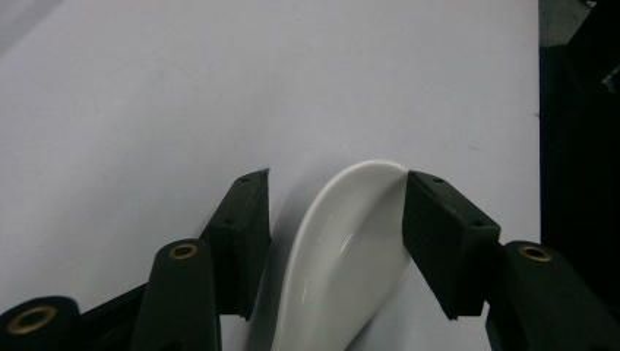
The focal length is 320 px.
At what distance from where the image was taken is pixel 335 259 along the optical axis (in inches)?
3.53

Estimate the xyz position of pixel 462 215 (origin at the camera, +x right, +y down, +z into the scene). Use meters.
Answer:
(0.033, 0.009, 0.068)

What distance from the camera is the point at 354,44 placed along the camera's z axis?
15.7 cm

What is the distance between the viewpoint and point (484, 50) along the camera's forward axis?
0.550 ft

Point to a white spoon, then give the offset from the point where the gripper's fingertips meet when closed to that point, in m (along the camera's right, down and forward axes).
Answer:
[344,256], offset (0.000, 0.017, -0.022)

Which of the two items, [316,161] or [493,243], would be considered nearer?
[493,243]

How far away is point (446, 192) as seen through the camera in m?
0.081

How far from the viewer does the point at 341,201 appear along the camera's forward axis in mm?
96

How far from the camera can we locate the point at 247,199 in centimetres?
8.2

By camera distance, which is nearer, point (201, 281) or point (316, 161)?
point (201, 281)

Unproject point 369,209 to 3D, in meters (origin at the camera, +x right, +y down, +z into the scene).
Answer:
(0.019, 0.011, 0.098)

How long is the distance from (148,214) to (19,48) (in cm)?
9.6

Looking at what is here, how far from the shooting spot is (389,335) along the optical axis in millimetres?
102

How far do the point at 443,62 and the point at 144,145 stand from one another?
14.5 centimetres

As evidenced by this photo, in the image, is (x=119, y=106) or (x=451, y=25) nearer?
(x=119, y=106)

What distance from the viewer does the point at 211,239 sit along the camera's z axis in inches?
2.74

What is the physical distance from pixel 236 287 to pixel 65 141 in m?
0.095

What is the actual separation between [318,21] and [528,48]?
11.7cm
